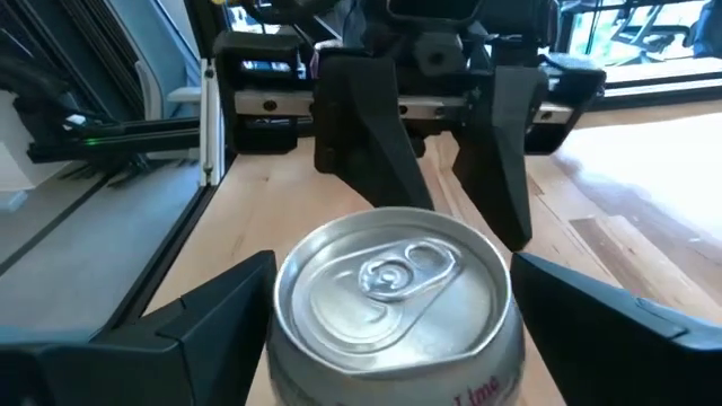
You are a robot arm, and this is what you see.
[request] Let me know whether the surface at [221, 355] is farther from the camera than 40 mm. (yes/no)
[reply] yes
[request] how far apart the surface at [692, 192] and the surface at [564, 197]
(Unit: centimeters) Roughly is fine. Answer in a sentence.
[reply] The segment joining the surface at [692, 192] and the surface at [564, 197] has a length of 11 cm.
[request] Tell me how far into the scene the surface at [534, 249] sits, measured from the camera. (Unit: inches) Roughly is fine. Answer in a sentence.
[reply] The camera sees the surface at [534, 249] at a depth of 11 in.
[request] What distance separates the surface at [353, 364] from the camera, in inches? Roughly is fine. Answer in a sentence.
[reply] The z-distance from the camera to the surface at [353, 364] is 3 in.
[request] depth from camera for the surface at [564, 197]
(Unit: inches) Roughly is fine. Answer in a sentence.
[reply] The z-distance from the camera to the surface at [564, 197] is 13 in.
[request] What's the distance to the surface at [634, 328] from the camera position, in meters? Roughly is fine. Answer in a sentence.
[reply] From the viewpoint of this photo, the surface at [634, 328] is 0.06 m away.
